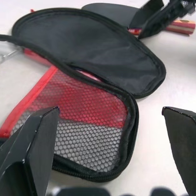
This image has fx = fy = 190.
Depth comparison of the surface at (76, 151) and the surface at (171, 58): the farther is the surface at (171, 58).
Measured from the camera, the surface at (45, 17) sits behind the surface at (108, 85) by 135 millimeters.
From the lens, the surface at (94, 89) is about 228 millimeters away.
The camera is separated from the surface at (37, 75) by 247 millimeters.
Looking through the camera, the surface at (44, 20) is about 363 millimeters away.
